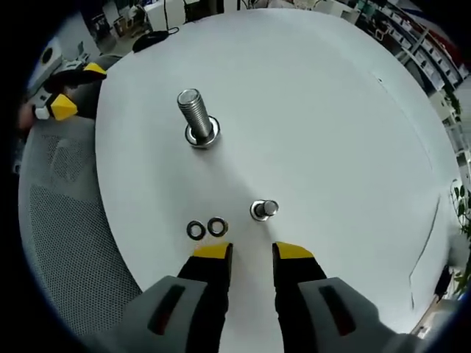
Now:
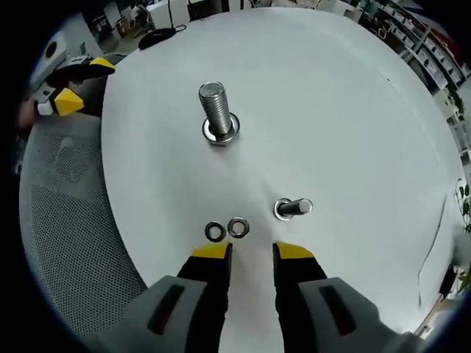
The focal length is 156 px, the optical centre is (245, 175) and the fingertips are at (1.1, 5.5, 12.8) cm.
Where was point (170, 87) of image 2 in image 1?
[159, 91]
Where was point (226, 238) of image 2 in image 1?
[206, 237]
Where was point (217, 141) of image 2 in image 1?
[199, 144]
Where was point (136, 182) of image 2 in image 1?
[127, 183]
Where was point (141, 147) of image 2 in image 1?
[131, 150]
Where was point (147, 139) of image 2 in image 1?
[136, 142]
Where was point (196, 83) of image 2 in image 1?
[184, 87]
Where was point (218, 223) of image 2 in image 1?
[199, 222]
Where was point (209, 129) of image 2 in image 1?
[191, 133]
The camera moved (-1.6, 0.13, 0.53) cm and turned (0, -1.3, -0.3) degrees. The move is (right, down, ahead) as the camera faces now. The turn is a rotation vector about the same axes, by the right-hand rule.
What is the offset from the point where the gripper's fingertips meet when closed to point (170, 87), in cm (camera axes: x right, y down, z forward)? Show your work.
Same point in image 1: (159, 91)
Lens distortion: too large to triangulate
Estimated depth ≈ 18.5 cm
Right of the camera ≈ -11.1 cm
Down from the camera ≈ -13.0 cm
Offset = (right, down, depth) − fingertips = (-11.1, -13.0, 18.5) − (1.1, 5.5, 12.8) = (-12.2, -18.5, 5.7) cm
Would closing now pinch that exact spot? no
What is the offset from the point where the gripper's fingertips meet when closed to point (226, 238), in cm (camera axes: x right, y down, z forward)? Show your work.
Same point in image 1: (206, 237)
Lens distortion: small
With the camera's turn undone = (206, 237) rotated by (0, 1.3, 0.3) degrees = (209, 236)
Shift in x = 209 − 226 = -17 px
Pixels from centre = 209 − 245 = -36 px
Depth = (focal length × move right − pixels from centre × move ahead) ÷ shift = (156 × (-1.6) − (-36) × 0.53) ÷ (-17) = (-249.6 − (-19.08)) ÷ (-17) = -230.52 ÷ (-17) = 13.6 cm
Right of the camera ≈ -1.8 cm
Down from the camera ≈ 5.9 cm
Offset = (right, down, depth) − fingertips = (-1.8, 5.9, 13.6) − (1.1, 5.5, 12.8) = (-2.9, 0.4, 0.8) cm
Would closing now pinch that exact spot? maybe
